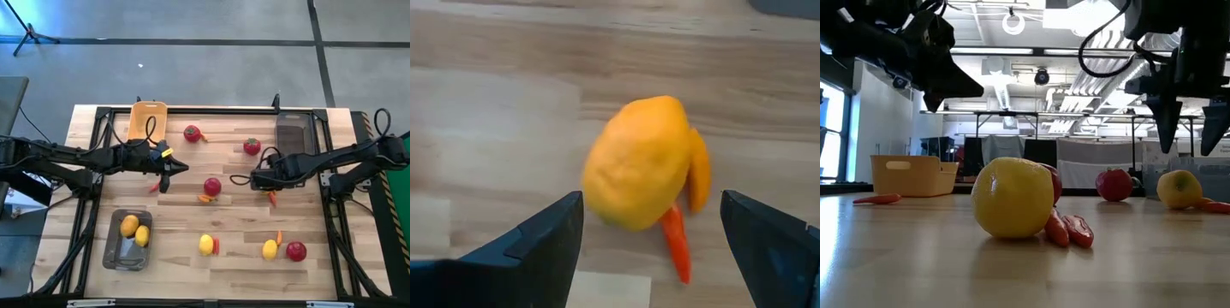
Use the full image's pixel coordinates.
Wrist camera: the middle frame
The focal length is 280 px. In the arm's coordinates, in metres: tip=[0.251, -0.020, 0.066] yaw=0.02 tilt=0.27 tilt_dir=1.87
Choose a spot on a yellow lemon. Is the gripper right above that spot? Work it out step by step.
Yellow lemon: pixel (639, 163)
Spot straight below the gripper: (657, 187)
Offset right in the image ≈ -0.009 m
Offset up in the image ≈ 0.012 m
Image right, in the arm's axes = (cos(yaw), sin(yaw)) = (cos(0.02), sin(0.02)) = (1.000, 0.020)
Image up, in the arm's axes = (-sin(yaw), cos(yaw)) = (-0.020, 1.000)
Move = offset right × image right + offset up × image up = -0.009 × (1.000, 0.020) + 0.012 × (-0.020, 1.000) = (-0.009, 0.012) m
Target = tip + move = (0.251, -0.020) + (-0.009, 0.012) = (0.242, -0.008) m
Length of the move = √((-0.009)² + 0.012²) = 0.015 m
Lined up (within 0.02 m)? 0.015 < 0.02, so yes
